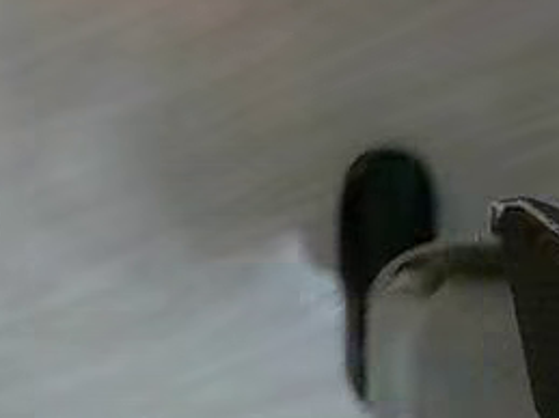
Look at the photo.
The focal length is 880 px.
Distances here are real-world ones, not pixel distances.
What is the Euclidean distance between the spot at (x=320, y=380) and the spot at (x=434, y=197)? Estimated: 14.9 cm.
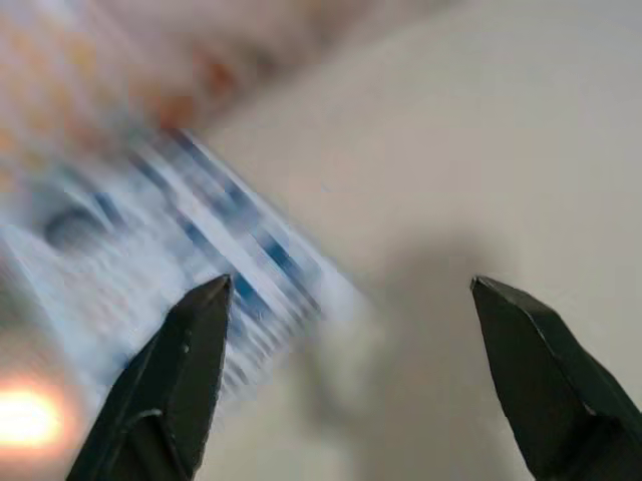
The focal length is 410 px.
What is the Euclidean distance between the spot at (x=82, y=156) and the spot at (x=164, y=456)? Estimated: 24.3 cm.
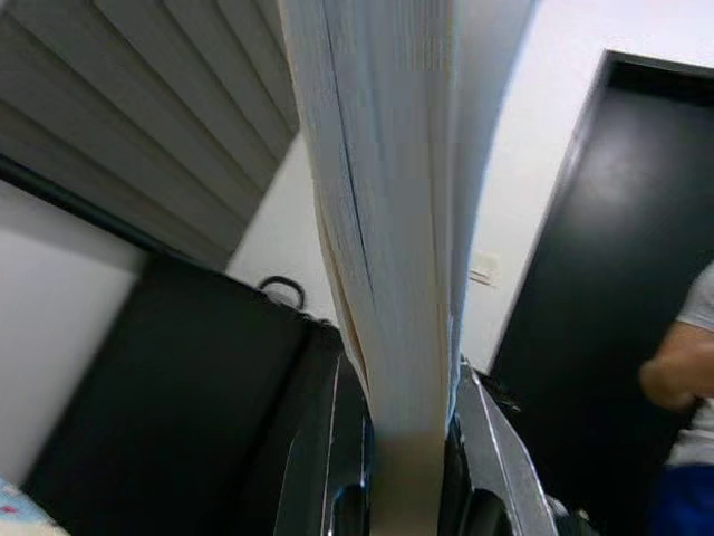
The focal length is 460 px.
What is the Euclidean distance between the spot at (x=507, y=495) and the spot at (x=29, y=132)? Estimated: 98.7 cm.
